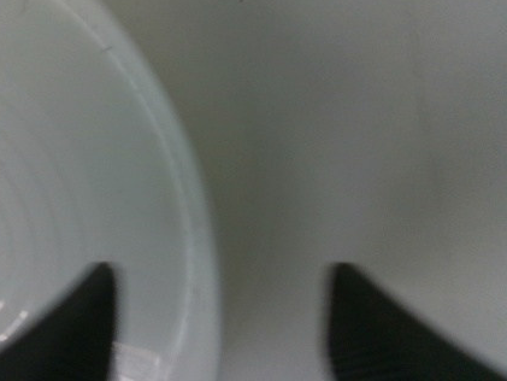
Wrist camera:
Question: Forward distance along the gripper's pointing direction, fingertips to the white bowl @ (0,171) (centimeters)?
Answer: about 4.0 centimetres

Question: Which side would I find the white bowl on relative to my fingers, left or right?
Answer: left

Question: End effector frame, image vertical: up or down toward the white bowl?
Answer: up

